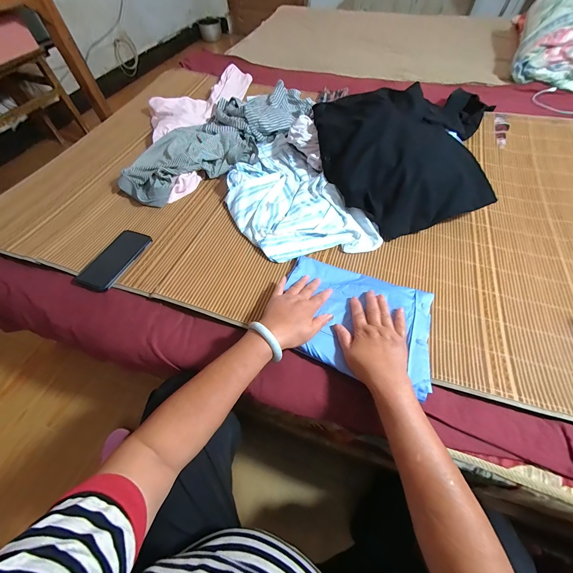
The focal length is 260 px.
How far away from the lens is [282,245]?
1.910 feet

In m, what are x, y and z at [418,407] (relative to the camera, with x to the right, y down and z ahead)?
(0.178, 0.162, 0.348)

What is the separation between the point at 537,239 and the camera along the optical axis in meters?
0.613

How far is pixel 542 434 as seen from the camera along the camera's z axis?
1.271 ft

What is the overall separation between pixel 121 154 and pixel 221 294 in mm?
595

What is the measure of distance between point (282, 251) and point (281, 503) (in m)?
0.655

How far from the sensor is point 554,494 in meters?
0.366

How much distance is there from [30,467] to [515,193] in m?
1.571

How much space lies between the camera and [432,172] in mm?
576

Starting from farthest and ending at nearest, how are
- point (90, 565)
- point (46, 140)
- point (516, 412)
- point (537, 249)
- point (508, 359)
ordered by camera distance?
point (46, 140) > point (537, 249) > point (508, 359) > point (516, 412) > point (90, 565)

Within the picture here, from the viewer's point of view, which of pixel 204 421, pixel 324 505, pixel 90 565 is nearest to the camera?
pixel 90 565

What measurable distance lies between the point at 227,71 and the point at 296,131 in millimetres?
540

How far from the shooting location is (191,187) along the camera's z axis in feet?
2.273

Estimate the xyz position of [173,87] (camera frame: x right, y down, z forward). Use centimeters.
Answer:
(-42.7, -75.3, 98.1)

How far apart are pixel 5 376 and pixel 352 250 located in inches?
45.97

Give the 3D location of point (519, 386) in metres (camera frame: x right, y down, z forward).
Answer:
(0.381, 0.164, 0.423)

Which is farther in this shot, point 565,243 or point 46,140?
point 46,140

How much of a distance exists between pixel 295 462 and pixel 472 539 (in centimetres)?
52.7

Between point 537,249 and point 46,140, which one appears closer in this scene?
point 537,249

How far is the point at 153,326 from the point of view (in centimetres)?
49.5

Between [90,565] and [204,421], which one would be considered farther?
[204,421]

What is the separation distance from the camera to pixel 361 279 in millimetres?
529

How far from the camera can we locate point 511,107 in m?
0.915
